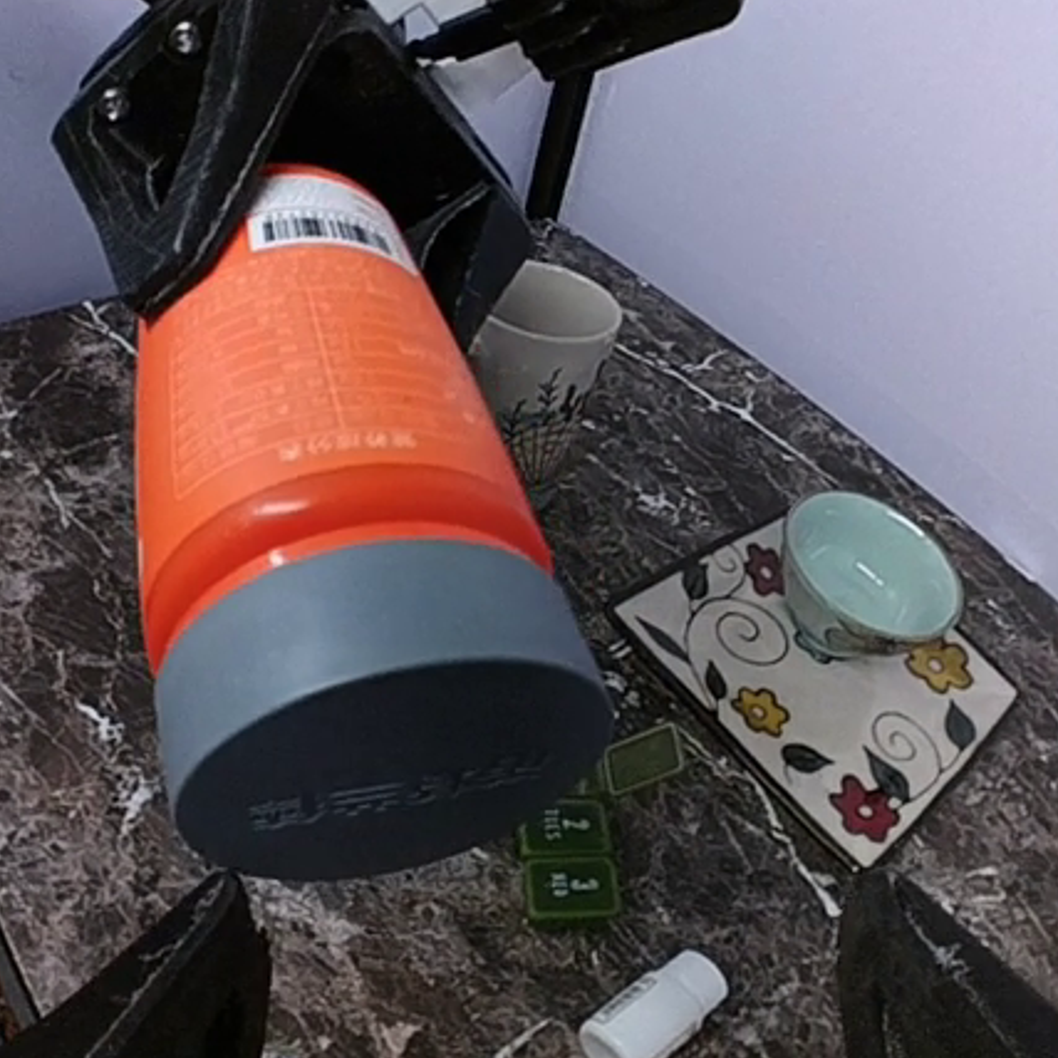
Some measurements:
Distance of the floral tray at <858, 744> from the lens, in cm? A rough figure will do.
Approximately 44 cm.

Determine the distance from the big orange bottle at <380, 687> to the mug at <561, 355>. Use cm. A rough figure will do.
Approximately 38 cm.

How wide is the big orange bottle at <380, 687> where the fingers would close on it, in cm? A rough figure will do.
Approximately 5 cm.

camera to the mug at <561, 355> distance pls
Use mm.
Approximately 445 mm.

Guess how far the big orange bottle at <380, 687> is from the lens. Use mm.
Approximately 73 mm.

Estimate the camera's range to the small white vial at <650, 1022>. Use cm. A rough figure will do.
Approximately 28 cm.

